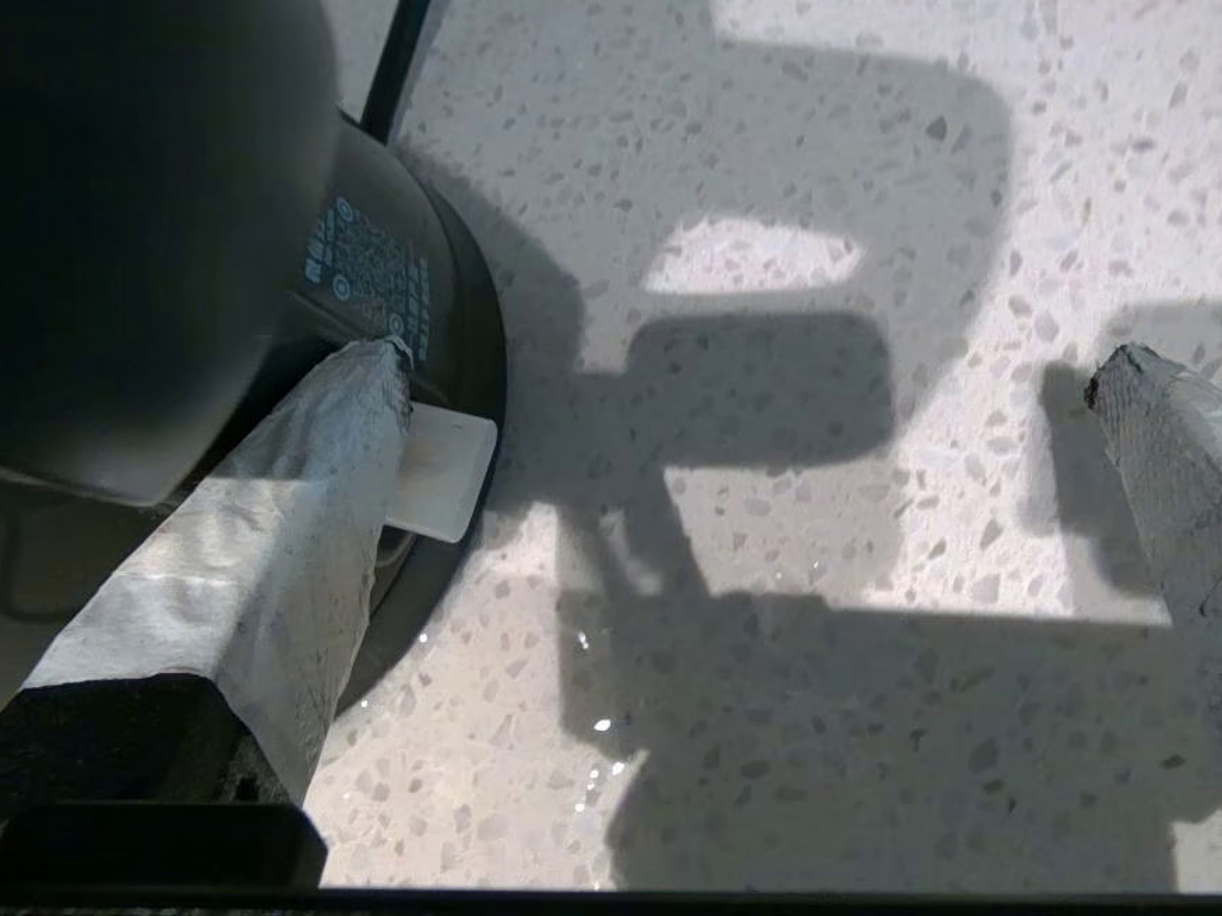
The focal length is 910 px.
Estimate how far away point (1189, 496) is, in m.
0.101
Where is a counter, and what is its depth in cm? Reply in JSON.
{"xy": [759, 749], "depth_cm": 14.3}
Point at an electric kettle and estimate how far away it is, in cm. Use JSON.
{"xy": [32, 162], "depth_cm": 6.3}
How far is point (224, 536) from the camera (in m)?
0.087
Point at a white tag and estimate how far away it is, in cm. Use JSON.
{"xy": [447, 468], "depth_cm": 12.0}
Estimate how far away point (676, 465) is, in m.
0.162
